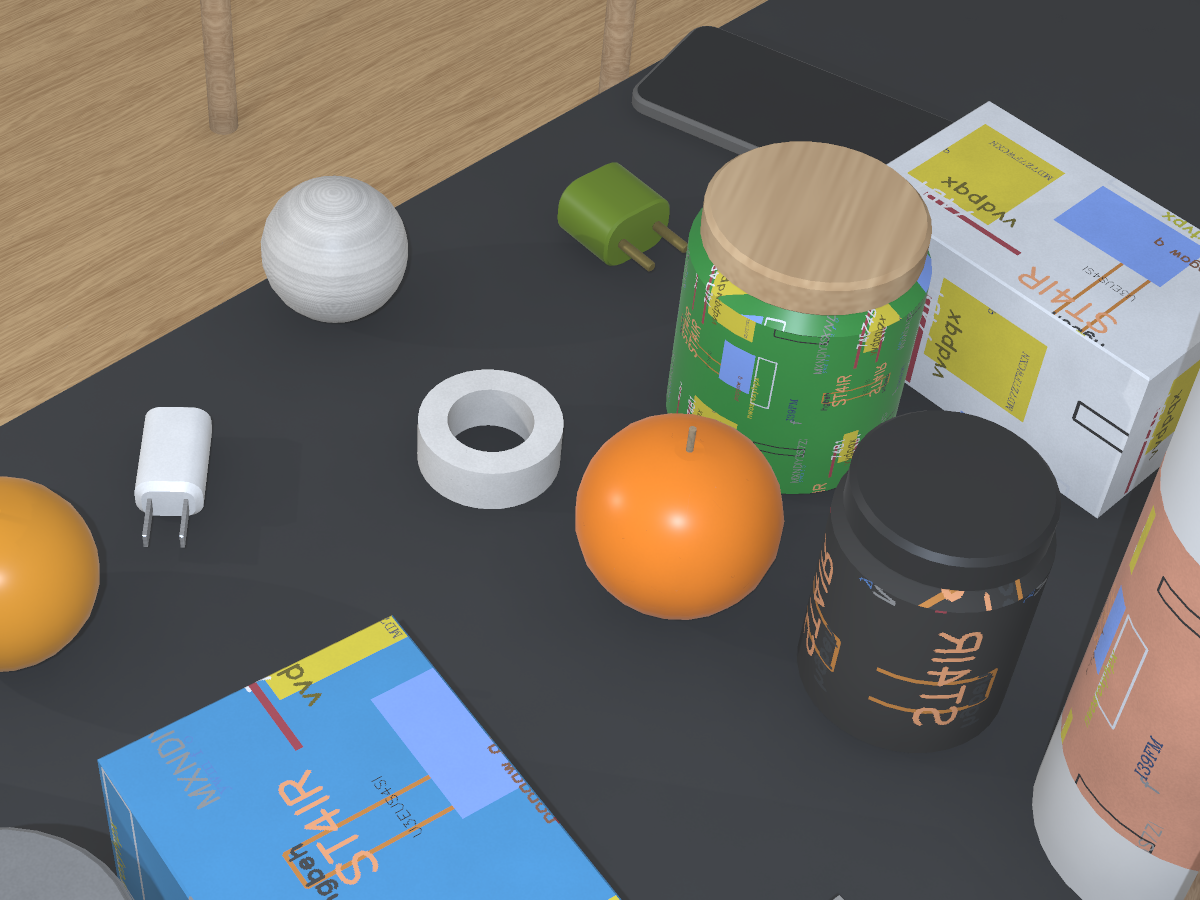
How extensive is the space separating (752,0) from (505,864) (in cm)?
178.9

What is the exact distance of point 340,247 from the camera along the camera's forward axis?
2.536ft

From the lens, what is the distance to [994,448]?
25.67 inches

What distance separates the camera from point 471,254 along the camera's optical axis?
0.848m

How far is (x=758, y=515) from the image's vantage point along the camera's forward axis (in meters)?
0.687

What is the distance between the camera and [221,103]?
199.0 centimetres

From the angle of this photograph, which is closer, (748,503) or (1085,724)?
(1085,724)

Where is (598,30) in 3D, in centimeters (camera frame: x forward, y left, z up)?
(218.6, 0.2, 44.5)

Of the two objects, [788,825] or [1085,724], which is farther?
[788,825]

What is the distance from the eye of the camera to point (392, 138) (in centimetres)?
203.3

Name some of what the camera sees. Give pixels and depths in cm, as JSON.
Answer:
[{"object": "charger", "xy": [616, 216], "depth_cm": 83.1}]

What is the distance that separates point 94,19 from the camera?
2131mm

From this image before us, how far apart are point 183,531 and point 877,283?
254mm

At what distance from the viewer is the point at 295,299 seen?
0.786 meters

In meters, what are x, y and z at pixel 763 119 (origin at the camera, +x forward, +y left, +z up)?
(0.912, -0.072, 0.146)

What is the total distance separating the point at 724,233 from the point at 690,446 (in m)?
0.077

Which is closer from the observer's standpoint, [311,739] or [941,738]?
[311,739]

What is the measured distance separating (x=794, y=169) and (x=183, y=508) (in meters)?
0.247
